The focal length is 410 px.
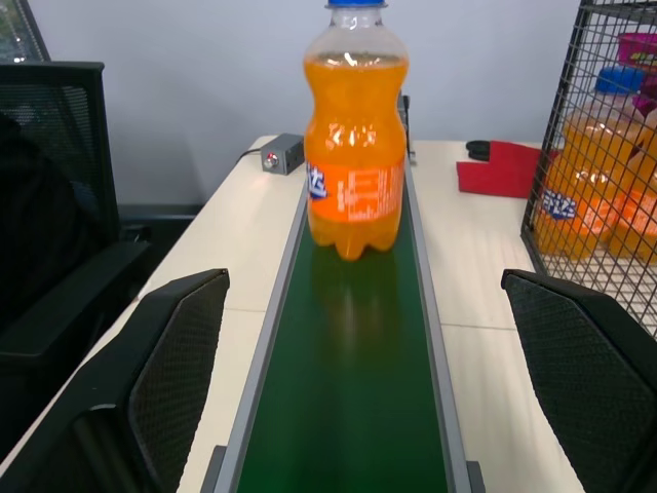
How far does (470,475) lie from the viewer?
5.91 inches

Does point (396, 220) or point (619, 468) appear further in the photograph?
point (396, 220)

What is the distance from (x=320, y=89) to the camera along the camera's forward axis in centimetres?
23.4

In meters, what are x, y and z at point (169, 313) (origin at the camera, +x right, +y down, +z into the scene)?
(-0.027, 0.012, 0.070)

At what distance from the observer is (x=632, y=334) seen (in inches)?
2.60

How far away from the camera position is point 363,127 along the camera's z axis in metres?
0.235

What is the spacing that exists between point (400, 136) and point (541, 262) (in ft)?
0.680

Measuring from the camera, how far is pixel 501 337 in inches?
11.78

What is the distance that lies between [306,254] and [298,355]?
9.2 cm

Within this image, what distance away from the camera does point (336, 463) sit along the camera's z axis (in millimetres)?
157

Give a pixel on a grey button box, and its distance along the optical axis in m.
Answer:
[280, 154], 0.530 m

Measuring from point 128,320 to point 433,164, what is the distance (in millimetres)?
533

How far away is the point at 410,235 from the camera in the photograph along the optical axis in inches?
11.76

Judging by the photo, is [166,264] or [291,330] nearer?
[291,330]

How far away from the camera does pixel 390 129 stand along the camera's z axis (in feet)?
0.786

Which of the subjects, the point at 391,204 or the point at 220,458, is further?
the point at 391,204

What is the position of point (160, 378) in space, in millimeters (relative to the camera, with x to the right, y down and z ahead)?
(-27, 21, 65)
